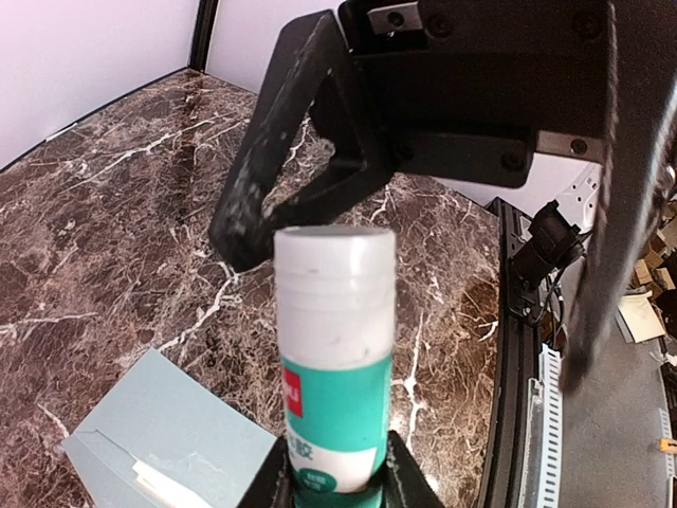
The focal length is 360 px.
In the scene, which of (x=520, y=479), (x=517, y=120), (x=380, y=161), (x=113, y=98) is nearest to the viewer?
(x=517, y=120)

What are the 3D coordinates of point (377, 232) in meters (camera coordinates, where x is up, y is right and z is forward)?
(0.004, 0.008, 0.065)

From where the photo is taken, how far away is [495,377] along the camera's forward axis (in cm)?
40.0

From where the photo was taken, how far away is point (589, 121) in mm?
81

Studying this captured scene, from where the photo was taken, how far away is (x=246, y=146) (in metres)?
0.084

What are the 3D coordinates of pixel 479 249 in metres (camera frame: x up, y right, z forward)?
(0.010, 0.244, 0.557)

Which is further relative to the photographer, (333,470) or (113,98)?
(113,98)

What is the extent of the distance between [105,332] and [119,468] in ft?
0.414

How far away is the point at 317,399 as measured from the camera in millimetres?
65

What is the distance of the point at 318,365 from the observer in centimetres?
6.3

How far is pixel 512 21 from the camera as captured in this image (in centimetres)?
7.0

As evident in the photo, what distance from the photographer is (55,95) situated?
410 millimetres

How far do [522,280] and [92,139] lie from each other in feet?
2.272

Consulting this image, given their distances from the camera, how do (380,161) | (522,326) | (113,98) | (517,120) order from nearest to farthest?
(517,120) < (380,161) < (522,326) < (113,98)

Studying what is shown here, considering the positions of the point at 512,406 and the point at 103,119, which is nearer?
the point at 512,406

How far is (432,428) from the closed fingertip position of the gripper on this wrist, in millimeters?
289

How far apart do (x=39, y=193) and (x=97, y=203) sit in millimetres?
90

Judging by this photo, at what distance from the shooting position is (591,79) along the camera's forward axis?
0.072 metres

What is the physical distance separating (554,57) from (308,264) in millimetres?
87

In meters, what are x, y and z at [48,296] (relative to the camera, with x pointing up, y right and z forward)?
(-0.041, -0.281, 0.286)

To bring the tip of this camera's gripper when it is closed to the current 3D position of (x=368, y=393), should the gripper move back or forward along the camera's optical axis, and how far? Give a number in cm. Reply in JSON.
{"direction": "back", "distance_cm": 2.6}

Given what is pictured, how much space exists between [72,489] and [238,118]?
57.4 cm

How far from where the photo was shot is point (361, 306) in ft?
0.203

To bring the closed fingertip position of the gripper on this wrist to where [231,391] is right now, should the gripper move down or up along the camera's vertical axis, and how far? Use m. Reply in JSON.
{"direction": "down", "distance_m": 0.066}

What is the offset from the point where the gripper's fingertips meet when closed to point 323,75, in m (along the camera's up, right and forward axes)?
(0.106, -0.004, 0.004)

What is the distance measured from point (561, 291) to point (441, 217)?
24.8 centimetres

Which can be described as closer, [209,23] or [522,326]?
[522,326]
